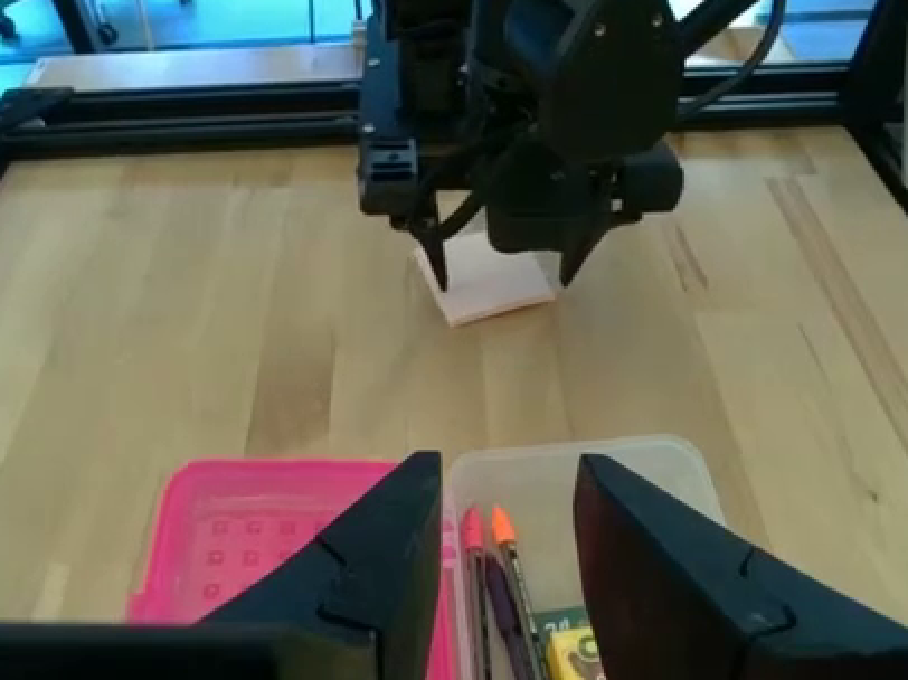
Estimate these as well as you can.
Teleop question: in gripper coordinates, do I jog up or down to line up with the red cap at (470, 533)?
down
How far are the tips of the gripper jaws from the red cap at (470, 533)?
26.9 centimetres
